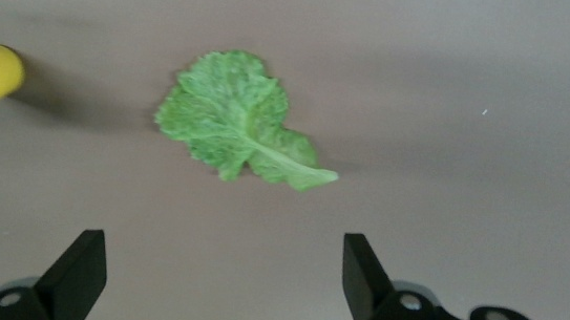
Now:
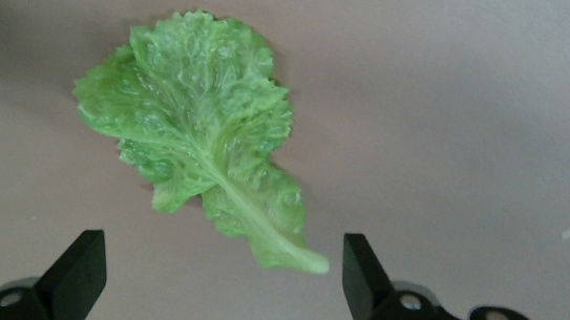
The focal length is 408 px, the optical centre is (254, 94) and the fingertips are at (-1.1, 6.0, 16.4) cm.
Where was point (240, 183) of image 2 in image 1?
[269, 144]
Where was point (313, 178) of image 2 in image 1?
[314, 131]
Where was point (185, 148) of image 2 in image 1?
[229, 134]
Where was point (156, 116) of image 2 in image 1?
[207, 120]
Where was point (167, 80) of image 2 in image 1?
[206, 97]
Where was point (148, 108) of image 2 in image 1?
[201, 117]
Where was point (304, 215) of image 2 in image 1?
[315, 153]
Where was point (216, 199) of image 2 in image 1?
[257, 160]
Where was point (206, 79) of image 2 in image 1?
[228, 89]
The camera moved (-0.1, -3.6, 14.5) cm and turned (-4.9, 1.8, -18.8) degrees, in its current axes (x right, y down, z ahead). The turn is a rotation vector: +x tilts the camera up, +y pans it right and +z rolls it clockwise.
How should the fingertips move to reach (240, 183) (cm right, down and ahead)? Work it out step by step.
In image 1: (269, 144)
Lens distortion: small
Corrected for the turn = (269, 144) rotated by (4.9, -1.8, 18.8) degrees = (245, 110)
Disparity in y = 110 - 183 = -73 px
Pixels from centre = 110 - 94 = 16 px
Depth = (focal length · move down - pixels from centre · move ahead) / disparity = (408 · (-3.6) - 16 · 14.5) / (-73) = (-1468.8 - 232) / (-73) = -1700.8 / (-73) = 23.3 cm
Right of the camera = (x - centre x) · depth / focal length = (240 - 254) · 23.3 / 408 = -0.8 cm
Down from the camera = (y - centre y) · depth / focal length = (183 - 94) · 23.3 / 408 = 5.1 cm
From the fingertips = (right, down, depth) - fingertips = (-0.8, 5.1, 23.3) - (-1.1, 6.0, 16.4) = (0.3, -0.9, 6.9) cm
Would closing now pinch that exact spot? no
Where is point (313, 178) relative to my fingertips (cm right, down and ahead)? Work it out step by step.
In image 1: (314, 131)
Lens distortion: small
Corrected for the turn = (314, 131) rotated by (4.9, -1.8, 18.8) degrees = (292, 112)
Disparity in y = 112 - 178 = -66 px
Pixels from centre = 112 - 94 = 18 px
Depth = (focal length · move down - pixels from centre · move ahead) / disparity = (408 · (-3.6) - 18 · 14.5) / (-66) = (-1468.8 - 261) / (-66) = -1729.8 / (-66) = 26.2 cm
Right of the camera = (x - centre x) · depth / focal length = (313 - 254) · 26.2 / 408 = 3.8 cm
Down from the camera = (y - centre y) · depth / focal length = (178 - 94) · 26.2 / 408 = 5.4 cm
From the fingertips = (right, down, depth) - fingertips = (3.8, 5.4, 26.2) - (-1.1, 6.0, 16.4) = (4.9, -0.6, 9.8) cm
Would closing now pinch that exact spot? no
